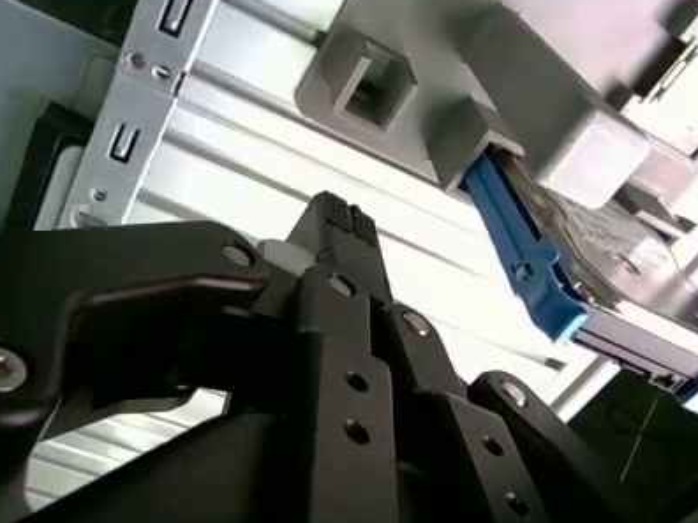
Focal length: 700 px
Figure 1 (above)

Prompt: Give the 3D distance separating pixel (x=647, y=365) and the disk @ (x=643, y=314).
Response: The real-world distance between pixel (x=647, y=365) and the disk @ (x=643, y=314) is approximately 21 millimetres.

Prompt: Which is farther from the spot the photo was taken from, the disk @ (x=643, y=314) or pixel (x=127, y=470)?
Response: Out of the disk @ (x=643, y=314) and pixel (x=127, y=470), the one further from the camera is the disk @ (x=643, y=314).

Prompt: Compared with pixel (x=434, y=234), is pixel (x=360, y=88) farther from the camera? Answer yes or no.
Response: no

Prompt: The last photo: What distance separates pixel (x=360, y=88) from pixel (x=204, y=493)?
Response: The Euclidean distance from pixel (x=360, y=88) to pixel (x=204, y=493) measures 285 millimetres.

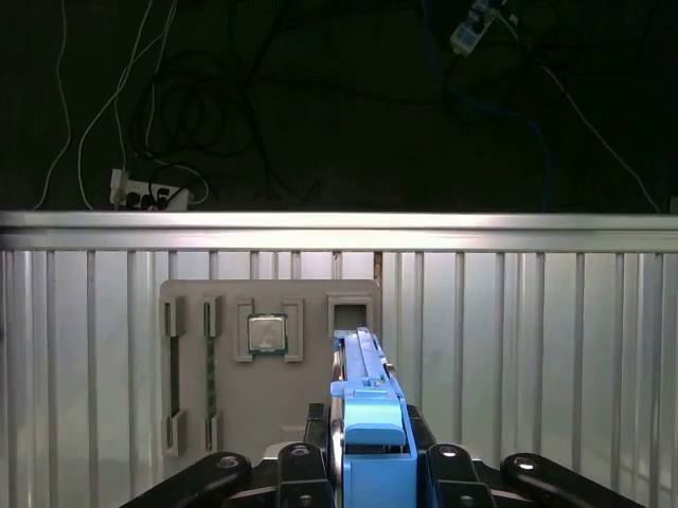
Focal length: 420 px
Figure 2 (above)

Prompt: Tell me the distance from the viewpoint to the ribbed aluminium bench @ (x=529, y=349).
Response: From the lens, the ribbed aluminium bench @ (x=529, y=349) is about 411 millimetres away.

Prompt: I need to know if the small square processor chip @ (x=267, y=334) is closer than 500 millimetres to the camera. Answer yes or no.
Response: yes

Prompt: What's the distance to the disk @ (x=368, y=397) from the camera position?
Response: Seen from the camera, the disk @ (x=368, y=397) lies at a depth of 137 millimetres.

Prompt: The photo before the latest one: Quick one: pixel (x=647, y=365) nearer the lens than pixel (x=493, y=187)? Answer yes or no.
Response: yes

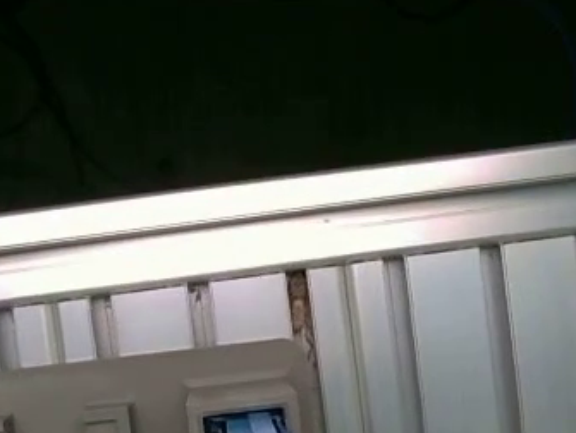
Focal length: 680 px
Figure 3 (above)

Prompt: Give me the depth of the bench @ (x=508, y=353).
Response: In camera coordinates, the bench @ (x=508, y=353) has a depth of 282 millimetres.

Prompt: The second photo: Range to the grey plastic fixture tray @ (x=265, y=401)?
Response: The camera is separated from the grey plastic fixture tray @ (x=265, y=401) by 400 millimetres.

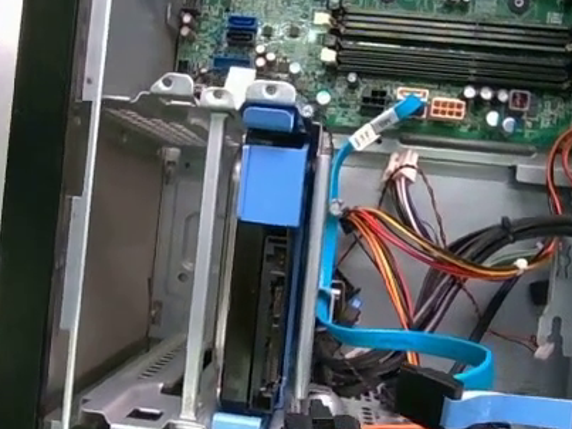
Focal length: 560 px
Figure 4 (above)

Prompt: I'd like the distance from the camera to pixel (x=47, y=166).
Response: The image puts pixel (x=47, y=166) at a depth of 181 millimetres.

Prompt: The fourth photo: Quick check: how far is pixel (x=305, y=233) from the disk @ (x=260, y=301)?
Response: The direct distance between pixel (x=305, y=233) and the disk @ (x=260, y=301) works out to 29 millimetres.

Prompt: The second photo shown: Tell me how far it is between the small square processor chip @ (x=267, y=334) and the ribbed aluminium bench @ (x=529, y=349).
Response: A straight line from the small square processor chip @ (x=267, y=334) to the ribbed aluminium bench @ (x=529, y=349) would be 256 millimetres long.

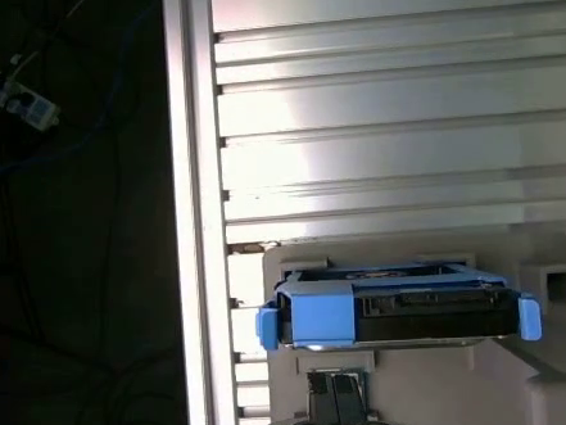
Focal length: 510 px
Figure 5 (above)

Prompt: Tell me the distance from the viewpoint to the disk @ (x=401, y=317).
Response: The camera sees the disk @ (x=401, y=317) at a depth of 211 millimetres.

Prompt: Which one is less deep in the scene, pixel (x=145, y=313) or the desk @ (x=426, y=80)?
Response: Looking at pixel (x=145, y=313) and the desk @ (x=426, y=80), what sits nearer the lens is the desk @ (x=426, y=80).

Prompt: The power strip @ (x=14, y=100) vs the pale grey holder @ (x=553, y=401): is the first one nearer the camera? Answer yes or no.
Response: no

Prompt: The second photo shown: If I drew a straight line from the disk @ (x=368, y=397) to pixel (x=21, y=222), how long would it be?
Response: The segment joining the disk @ (x=368, y=397) and pixel (x=21, y=222) has a length of 421 millimetres.

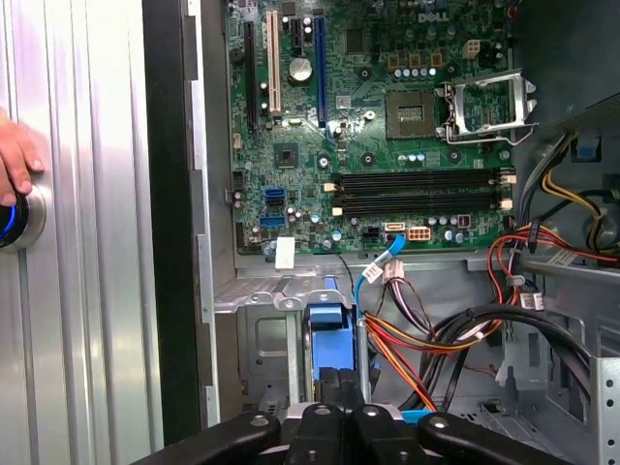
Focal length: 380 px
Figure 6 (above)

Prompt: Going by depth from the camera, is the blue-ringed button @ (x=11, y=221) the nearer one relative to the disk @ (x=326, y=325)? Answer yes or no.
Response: no

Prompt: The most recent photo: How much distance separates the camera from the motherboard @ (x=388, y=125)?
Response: The motherboard @ (x=388, y=125) has a depth from the camera of 331 millimetres.

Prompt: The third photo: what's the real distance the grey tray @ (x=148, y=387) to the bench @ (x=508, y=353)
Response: The segment joining the grey tray @ (x=148, y=387) and the bench @ (x=508, y=353) has a length of 147 millimetres.

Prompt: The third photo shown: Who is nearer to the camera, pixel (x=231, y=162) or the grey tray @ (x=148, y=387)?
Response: Comparing pixel (x=231, y=162) with the grey tray @ (x=148, y=387), the nearer to the camera is the grey tray @ (x=148, y=387).

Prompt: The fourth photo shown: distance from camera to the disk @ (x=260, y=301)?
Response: Measured from the camera, the disk @ (x=260, y=301) is 195 millimetres away.

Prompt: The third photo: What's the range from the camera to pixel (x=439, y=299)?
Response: The distance between the lens and pixel (x=439, y=299) is 282 millimetres.

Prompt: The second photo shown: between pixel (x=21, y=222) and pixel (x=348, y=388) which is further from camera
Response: Between pixel (x=21, y=222) and pixel (x=348, y=388), the more distant from the lens is pixel (x=21, y=222).

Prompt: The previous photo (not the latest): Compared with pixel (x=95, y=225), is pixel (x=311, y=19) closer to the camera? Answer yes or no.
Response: yes

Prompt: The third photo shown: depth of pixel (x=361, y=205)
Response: Pixel (x=361, y=205) has a depth from the camera of 282 millimetres.

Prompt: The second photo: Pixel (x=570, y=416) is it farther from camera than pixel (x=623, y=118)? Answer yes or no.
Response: no

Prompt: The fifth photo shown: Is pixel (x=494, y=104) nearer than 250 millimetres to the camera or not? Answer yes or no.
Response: no

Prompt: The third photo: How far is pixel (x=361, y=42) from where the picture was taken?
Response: The camera is separated from pixel (x=361, y=42) by 1157 millimetres.

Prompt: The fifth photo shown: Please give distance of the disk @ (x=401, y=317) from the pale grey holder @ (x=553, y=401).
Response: In the real scene, the disk @ (x=401, y=317) and the pale grey holder @ (x=553, y=401) are separated by 76 millimetres, point to point.

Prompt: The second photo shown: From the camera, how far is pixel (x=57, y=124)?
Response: Pixel (x=57, y=124) is at a depth of 1233 millimetres.

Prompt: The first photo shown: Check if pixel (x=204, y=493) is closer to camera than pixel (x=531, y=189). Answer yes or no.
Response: yes

